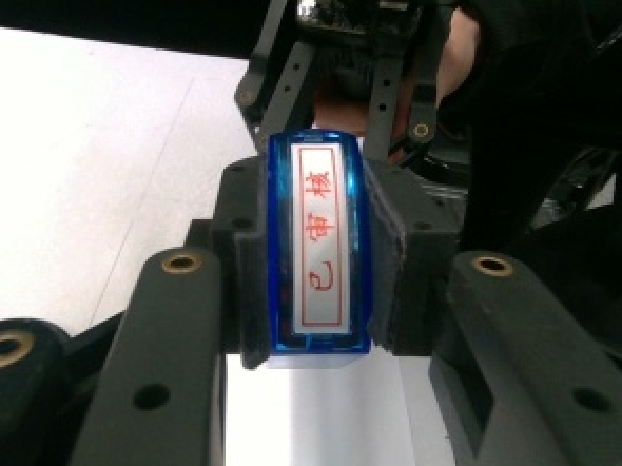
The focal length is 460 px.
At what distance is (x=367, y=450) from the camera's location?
0.745ft

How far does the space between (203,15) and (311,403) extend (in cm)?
56.7

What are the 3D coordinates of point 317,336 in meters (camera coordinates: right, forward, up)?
(0.001, 0.102, -0.023)

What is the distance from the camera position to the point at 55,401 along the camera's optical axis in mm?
61

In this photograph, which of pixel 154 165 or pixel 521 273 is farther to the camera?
pixel 154 165

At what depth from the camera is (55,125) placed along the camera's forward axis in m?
0.37

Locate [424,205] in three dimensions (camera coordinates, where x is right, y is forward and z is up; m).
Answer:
(0.023, 0.096, 0.006)

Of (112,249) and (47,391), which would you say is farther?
(112,249)

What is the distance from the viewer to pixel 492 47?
0.27 metres

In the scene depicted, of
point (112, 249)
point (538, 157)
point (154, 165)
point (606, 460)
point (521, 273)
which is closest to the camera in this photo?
point (606, 460)

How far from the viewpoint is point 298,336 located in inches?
4.01

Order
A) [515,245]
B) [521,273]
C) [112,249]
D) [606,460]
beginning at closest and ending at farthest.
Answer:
[606,460], [521,273], [112,249], [515,245]

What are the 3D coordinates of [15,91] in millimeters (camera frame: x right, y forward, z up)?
(-268, 398, 128)

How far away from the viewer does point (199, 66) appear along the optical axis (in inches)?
18.90

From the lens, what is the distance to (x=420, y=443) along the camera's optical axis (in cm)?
23.4

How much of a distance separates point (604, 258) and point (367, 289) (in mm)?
343

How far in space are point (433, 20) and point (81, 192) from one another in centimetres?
26.0

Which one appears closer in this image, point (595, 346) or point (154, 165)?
point (595, 346)

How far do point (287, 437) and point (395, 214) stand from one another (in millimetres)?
170

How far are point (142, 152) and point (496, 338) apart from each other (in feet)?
1.15

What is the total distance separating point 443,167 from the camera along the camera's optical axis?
879 mm

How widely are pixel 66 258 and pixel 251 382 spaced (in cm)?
14.4

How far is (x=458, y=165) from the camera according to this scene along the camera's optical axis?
2.867ft
